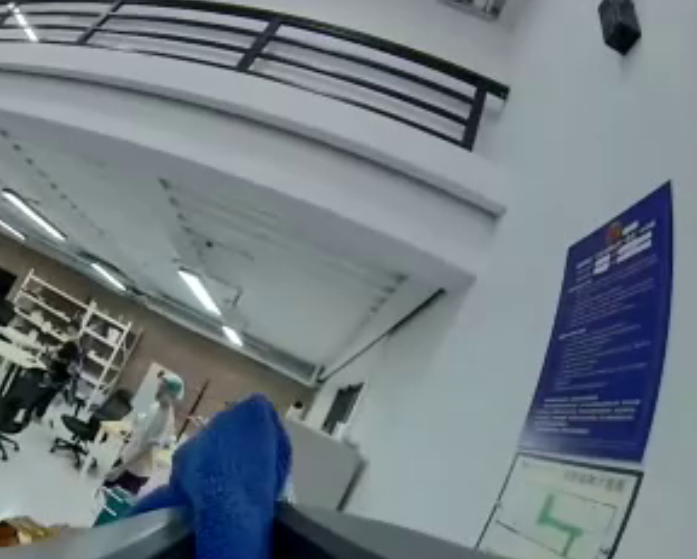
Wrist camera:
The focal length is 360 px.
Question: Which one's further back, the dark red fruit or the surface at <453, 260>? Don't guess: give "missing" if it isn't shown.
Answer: missing

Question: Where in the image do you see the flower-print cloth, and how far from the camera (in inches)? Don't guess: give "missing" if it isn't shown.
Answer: missing

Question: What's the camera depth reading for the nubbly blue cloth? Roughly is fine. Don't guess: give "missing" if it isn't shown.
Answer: 3 inches or so.

